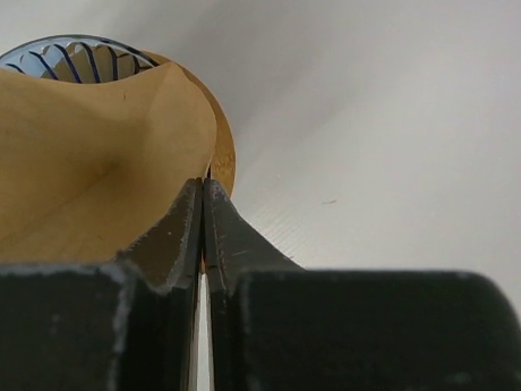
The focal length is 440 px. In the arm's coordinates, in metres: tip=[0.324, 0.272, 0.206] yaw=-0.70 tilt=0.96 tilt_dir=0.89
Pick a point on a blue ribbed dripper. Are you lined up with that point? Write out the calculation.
Blue ribbed dripper: at (71, 57)
Where the gripper would land if lowered straight down: (212, 179)
Offset right in the picture ≈ -0.050 m
Offset up in the picture ≈ 0.048 m
Picture right, in the arm's axes = (cos(yaw), sin(yaw)) = (cos(-0.70), sin(-0.70)) = (0.765, -0.644)
Picture up, in the arm's axes = (-sin(yaw), cos(yaw)) = (0.644, 0.765)
Move = offset right × picture right + offset up × picture up = -0.050 × (0.765, -0.644) + 0.048 × (0.644, 0.765) = (-0.007, 0.069) m
Goal = tip + move = (0.324, 0.272) + (-0.007, 0.069) = (0.317, 0.341) m
Length of the move = √((-0.007)² + 0.069²) = 0.069 m
Lined up (within 0.02 m)? 0.069 ≥ 0.02, so no
